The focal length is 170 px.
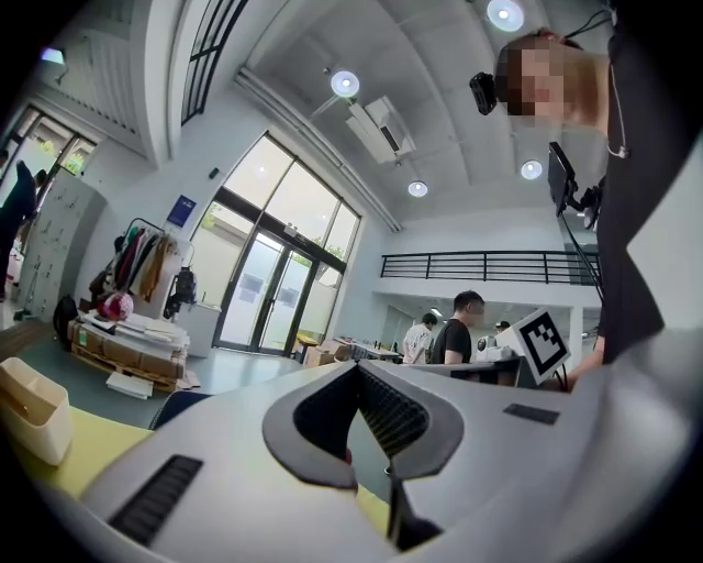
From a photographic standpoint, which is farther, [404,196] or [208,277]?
[404,196]

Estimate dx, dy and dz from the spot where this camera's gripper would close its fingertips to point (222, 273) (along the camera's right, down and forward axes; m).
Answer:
(-2.329, -0.173, 2.384)

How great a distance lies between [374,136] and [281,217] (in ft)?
8.96

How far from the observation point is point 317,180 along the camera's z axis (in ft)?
12.94

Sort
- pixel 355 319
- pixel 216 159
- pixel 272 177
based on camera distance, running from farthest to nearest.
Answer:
1. pixel 355 319
2. pixel 272 177
3. pixel 216 159

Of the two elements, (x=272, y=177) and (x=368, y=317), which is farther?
(x=368, y=317)

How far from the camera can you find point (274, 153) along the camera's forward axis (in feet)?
9.87

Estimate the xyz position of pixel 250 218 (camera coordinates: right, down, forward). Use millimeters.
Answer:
(-1985, -1196, 2811)

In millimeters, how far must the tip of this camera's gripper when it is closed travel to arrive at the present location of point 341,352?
3585

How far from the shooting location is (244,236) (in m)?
2.77

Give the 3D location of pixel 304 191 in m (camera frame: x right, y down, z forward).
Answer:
(-1.196, -2.162, 3.708)

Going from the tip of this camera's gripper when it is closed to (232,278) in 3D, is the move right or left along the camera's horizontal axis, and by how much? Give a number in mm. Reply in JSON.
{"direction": "left", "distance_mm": 2191}

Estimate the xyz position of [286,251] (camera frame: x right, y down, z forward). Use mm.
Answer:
(-1469, -627, 3442)

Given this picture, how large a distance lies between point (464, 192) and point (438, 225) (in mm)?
1453

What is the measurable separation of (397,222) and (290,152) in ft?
12.49

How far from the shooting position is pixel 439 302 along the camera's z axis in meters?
5.02

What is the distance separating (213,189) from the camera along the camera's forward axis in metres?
2.06

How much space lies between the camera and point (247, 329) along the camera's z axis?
283.4 cm

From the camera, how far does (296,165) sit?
136.09 inches

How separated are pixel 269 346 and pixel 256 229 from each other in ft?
7.97

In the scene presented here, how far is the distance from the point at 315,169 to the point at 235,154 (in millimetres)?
2015

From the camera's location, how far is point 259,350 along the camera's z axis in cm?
297.9

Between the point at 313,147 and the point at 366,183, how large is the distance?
1650 mm

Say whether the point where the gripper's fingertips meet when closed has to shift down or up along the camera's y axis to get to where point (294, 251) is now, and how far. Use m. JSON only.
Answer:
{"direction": "up", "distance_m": 0.702}

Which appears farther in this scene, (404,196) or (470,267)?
(404,196)

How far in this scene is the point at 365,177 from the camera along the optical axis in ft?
14.70

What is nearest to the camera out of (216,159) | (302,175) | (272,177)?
(216,159)
